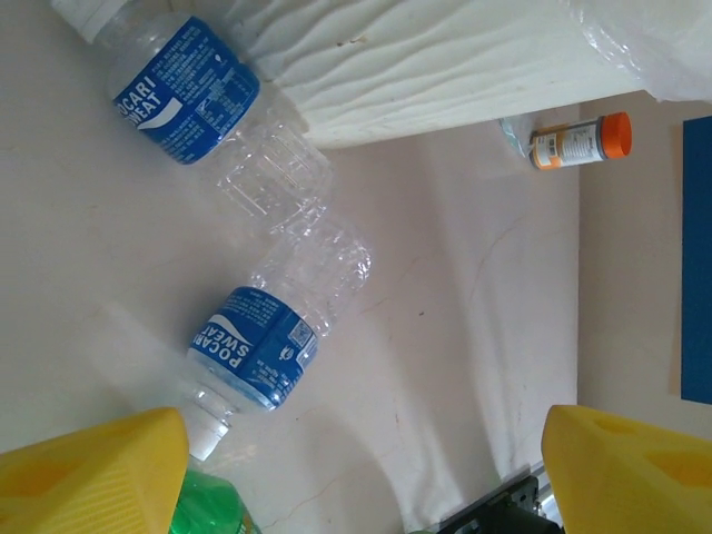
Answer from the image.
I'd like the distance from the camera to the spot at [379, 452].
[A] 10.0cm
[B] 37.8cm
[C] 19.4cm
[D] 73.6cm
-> B
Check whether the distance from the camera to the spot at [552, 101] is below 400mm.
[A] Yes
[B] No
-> A
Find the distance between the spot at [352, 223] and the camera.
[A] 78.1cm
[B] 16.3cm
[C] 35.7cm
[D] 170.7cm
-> C
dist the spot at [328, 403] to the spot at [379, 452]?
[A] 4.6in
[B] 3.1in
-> B
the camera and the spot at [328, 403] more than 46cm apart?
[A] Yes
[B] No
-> B
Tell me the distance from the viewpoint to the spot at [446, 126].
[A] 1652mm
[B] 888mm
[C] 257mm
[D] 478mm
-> C
